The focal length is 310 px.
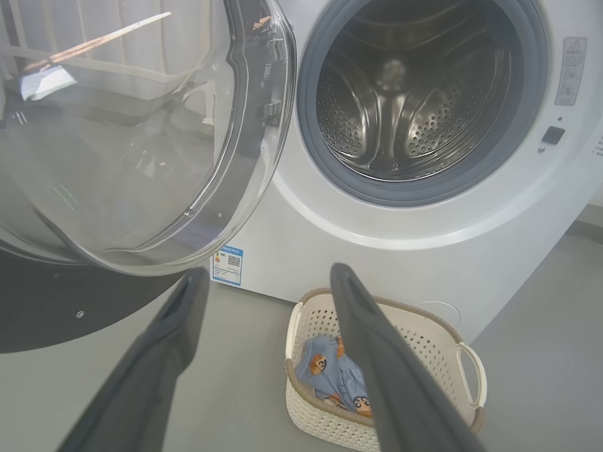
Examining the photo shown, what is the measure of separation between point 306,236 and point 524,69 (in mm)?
380

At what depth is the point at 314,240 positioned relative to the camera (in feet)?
1.848

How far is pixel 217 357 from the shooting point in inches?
21.94

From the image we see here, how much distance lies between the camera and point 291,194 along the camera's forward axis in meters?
0.528

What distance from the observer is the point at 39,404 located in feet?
1.427

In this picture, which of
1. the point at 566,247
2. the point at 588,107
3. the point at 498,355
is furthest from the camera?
the point at 566,247

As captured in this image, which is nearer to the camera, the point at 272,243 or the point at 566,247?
the point at 272,243

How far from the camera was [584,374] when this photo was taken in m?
0.677

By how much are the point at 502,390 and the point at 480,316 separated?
154 millimetres

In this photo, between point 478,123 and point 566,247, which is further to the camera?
point 566,247

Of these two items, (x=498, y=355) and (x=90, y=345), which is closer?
(x=90, y=345)

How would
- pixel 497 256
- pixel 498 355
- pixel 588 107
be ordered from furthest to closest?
1. pixel 498 355
2. pixel 497 256
3. pixel 588 107

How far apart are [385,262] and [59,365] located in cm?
58.5

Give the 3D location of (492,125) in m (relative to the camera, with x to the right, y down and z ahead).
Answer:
(0.263, -0.139, 0.442)

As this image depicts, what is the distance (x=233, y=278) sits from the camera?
2.160ft

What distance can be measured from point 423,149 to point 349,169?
0.383 ft

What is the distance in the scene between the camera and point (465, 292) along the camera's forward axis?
57.4 cm

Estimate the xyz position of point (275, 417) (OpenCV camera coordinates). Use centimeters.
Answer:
(-4.2, 30.7, 50.0)

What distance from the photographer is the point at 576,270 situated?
1001mm

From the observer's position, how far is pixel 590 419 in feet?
1.950

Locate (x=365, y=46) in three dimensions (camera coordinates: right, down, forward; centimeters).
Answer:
(8.9, -25.1, 43.1)

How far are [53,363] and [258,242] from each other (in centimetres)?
40.4

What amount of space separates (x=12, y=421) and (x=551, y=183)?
2.757 feet
